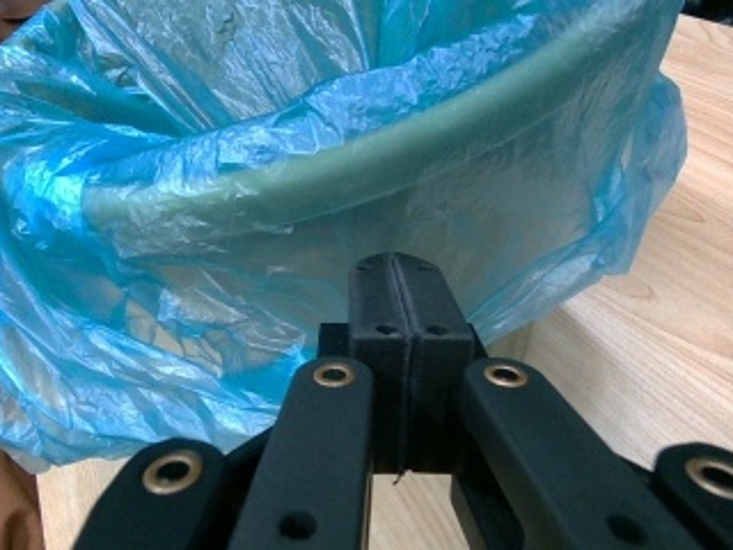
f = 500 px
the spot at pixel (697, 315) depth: 26.8 centimetres
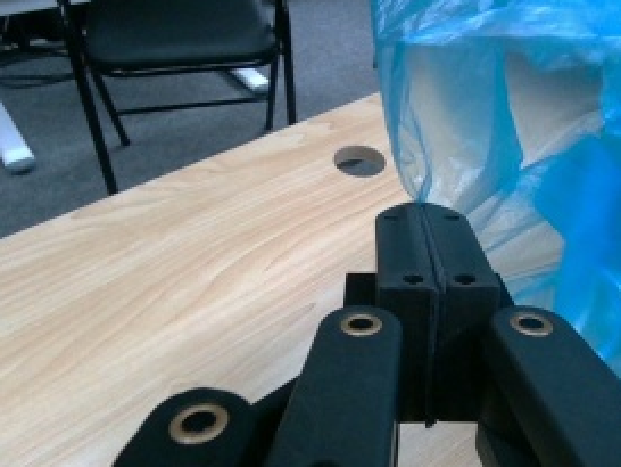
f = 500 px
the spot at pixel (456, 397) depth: 8.1 centimetres
